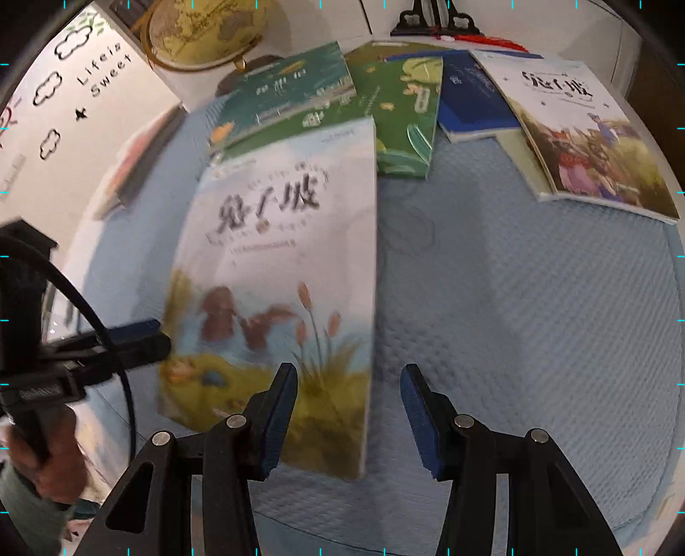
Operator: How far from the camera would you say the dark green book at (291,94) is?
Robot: 0.198 meters.
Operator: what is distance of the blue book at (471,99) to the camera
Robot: 0.148 meters.
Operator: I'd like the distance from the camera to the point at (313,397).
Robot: 0.129 meters.
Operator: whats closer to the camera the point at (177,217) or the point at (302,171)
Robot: The point at (302,171).
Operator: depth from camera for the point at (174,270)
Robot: 0.188 meters.
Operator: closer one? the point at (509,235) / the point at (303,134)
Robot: The point at (509,235).
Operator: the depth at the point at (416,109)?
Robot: 0.154 meters.
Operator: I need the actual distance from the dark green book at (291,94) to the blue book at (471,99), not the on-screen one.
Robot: 0.168 meters.
